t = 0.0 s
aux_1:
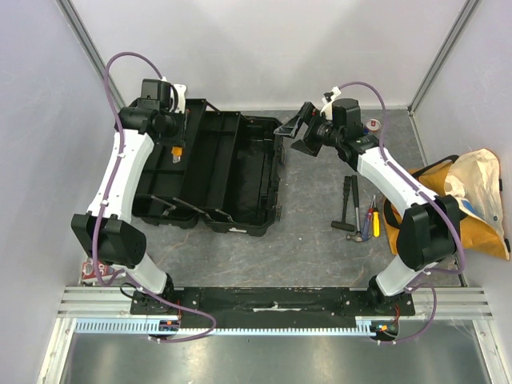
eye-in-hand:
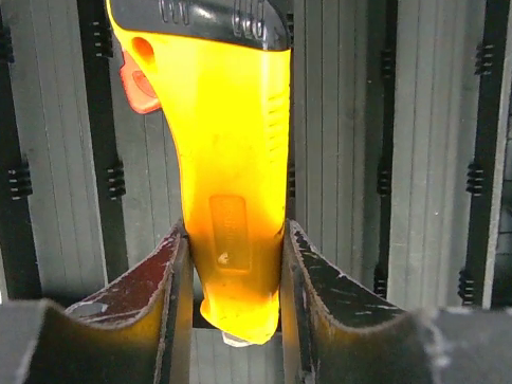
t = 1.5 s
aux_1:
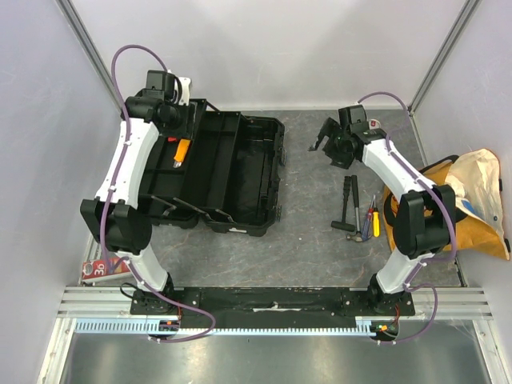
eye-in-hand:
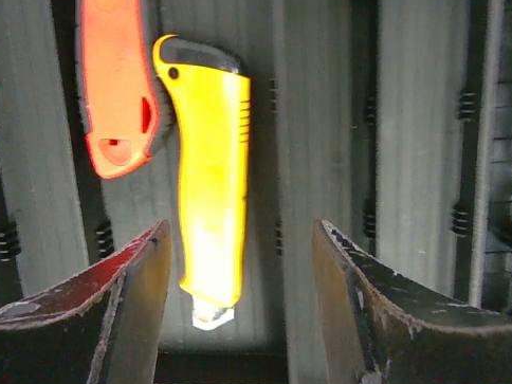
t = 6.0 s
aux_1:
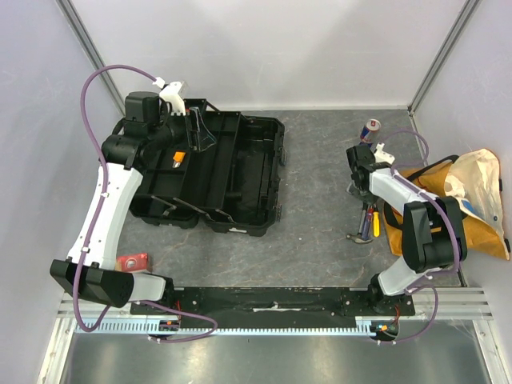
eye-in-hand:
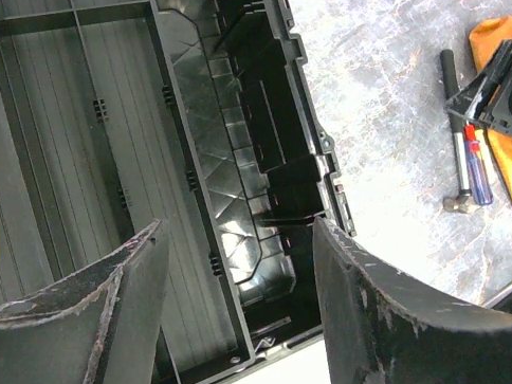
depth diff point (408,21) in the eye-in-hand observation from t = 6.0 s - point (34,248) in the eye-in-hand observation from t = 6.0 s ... 14.6 inches
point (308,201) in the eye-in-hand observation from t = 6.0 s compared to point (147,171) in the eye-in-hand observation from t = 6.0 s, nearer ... point (147,171) in the eye-in-hand observation from t = 6.0 s
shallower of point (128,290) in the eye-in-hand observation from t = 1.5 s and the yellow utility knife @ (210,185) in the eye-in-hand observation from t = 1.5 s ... point (128,290) in the eye-in-hand observation from t = 1.5 s
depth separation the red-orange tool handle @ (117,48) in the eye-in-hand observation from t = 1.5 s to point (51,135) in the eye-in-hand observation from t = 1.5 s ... 1.4 inches
